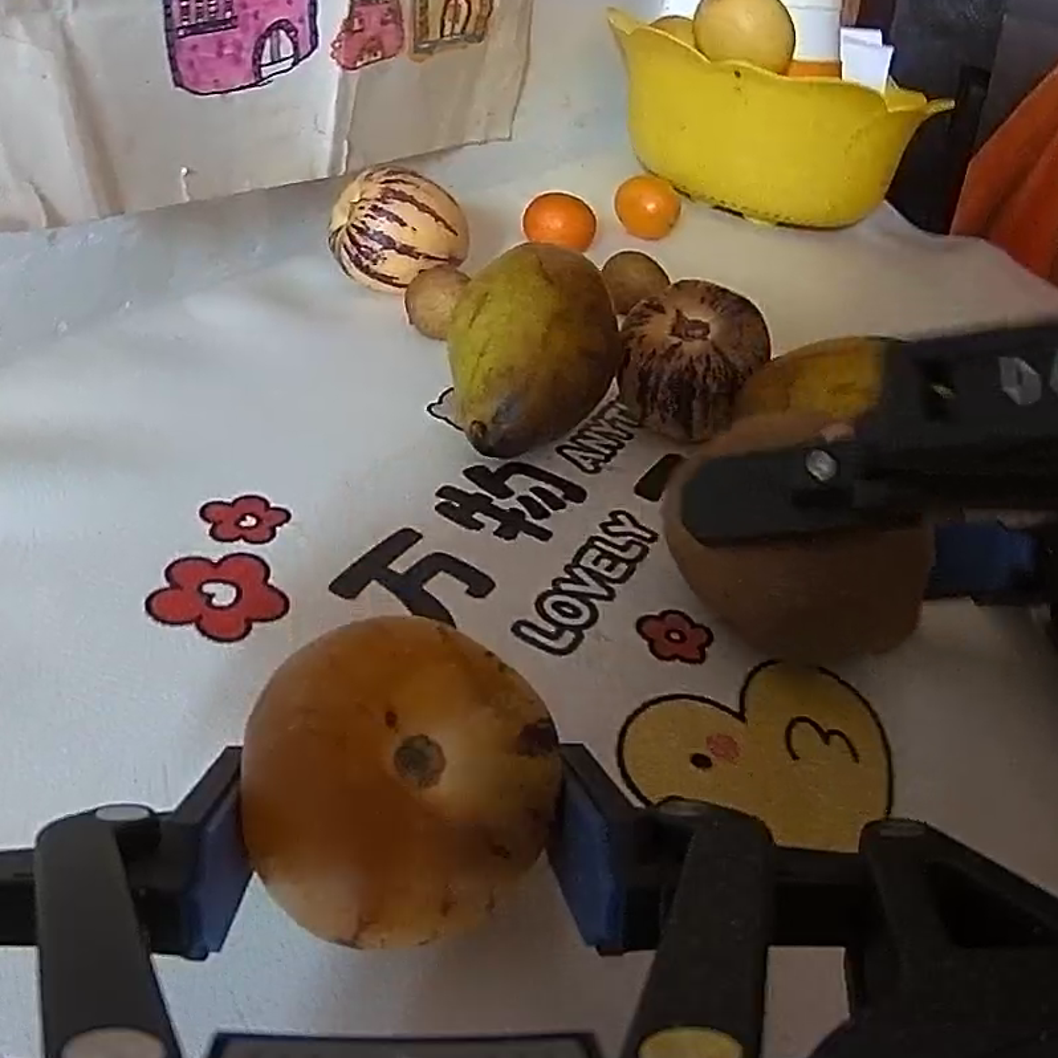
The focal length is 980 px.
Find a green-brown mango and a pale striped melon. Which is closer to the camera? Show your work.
Green-brown mango: pixel (532, 349), depth ~ 26.6 cm
Pale striped melon: pixel (399, 227), depth ~ 34.9 cm
Depths: 26.6 < 34.9
Answer: green-brown mango
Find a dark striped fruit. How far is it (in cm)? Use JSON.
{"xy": [694, 359], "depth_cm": 27.8}
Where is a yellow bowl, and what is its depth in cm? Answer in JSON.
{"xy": [769, 141], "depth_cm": 48.7}
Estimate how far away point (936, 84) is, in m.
0.735
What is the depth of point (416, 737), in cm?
12.4
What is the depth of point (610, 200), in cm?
53.0
